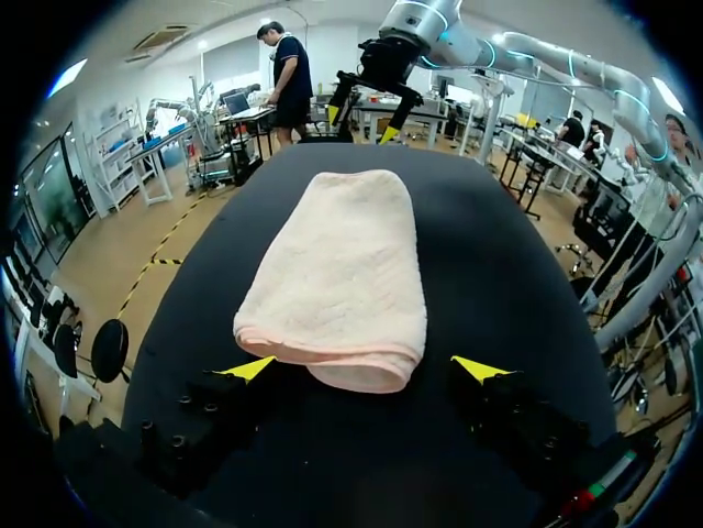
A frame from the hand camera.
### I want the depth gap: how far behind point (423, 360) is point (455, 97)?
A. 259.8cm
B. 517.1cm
A

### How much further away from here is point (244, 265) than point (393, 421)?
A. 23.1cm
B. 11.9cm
B

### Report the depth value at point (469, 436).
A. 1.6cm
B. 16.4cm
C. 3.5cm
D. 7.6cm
B

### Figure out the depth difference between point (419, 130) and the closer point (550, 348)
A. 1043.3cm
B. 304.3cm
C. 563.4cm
B

